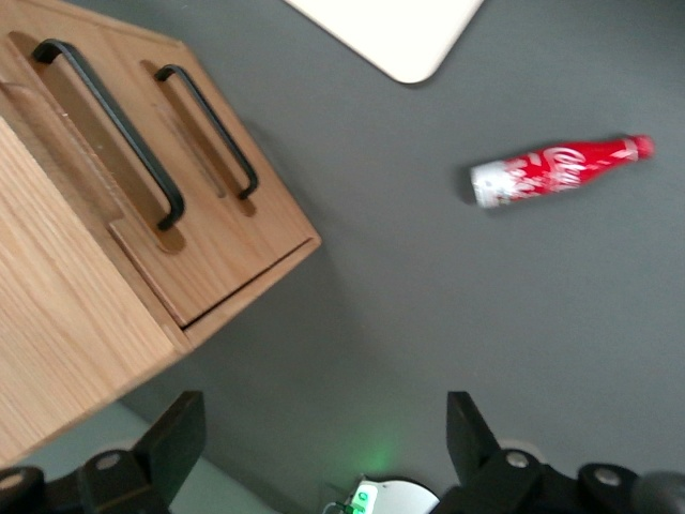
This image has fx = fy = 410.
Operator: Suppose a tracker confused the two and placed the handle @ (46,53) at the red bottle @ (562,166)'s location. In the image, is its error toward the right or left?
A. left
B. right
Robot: B.
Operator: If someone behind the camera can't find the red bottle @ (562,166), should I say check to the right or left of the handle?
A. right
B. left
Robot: A.
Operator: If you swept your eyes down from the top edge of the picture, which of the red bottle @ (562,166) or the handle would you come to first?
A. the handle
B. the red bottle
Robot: A.
